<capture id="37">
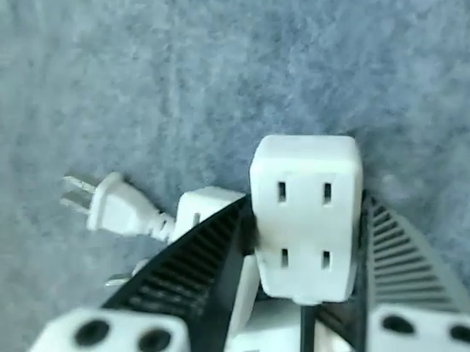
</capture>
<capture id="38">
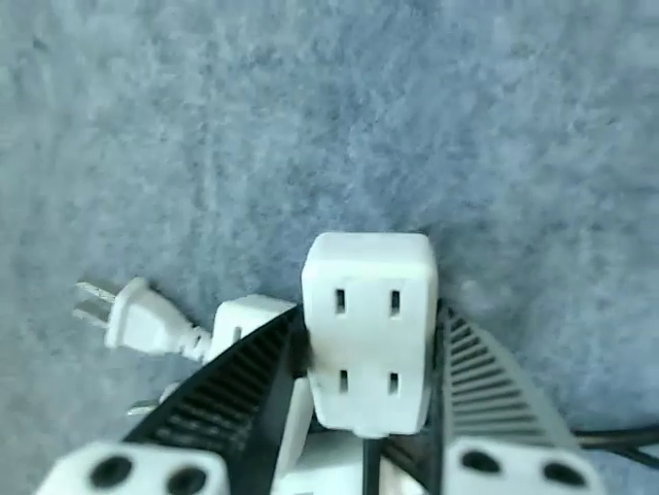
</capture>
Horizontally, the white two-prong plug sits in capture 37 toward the left.
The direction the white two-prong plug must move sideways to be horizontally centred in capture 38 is right.
